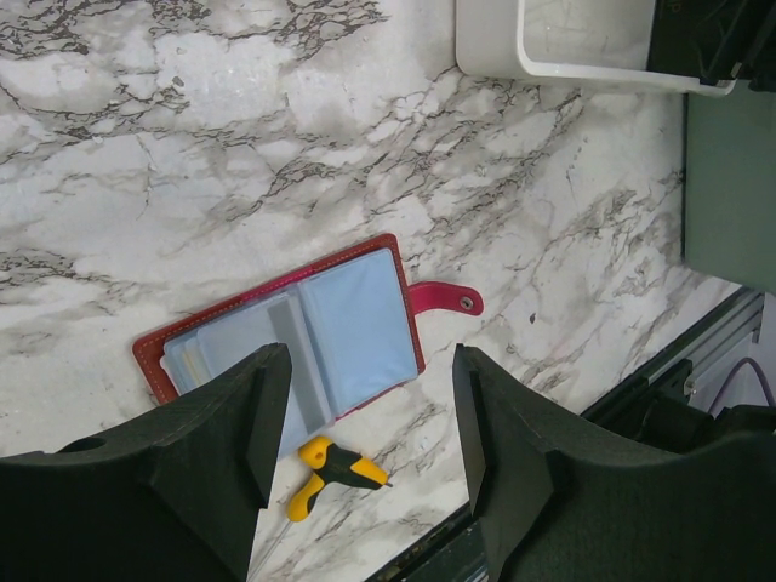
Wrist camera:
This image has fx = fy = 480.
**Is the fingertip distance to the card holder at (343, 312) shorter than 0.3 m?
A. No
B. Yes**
B.

